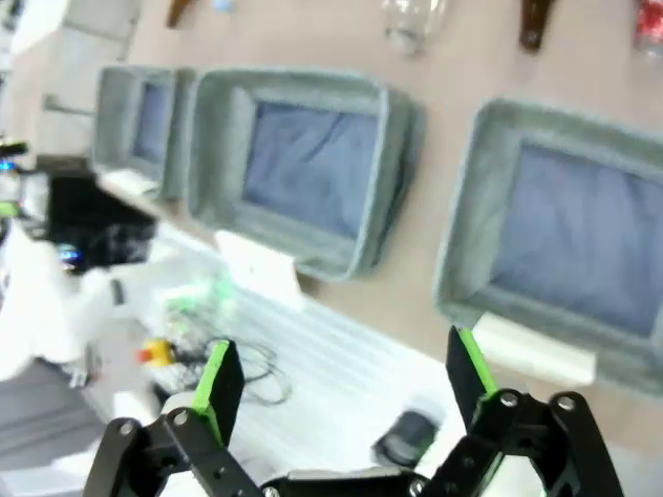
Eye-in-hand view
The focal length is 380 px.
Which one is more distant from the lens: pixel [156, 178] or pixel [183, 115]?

pixel [156, 178]

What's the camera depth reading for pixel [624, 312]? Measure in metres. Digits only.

0.318

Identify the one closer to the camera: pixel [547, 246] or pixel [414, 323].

pixel [547, 246]

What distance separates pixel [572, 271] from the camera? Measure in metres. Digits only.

0.349

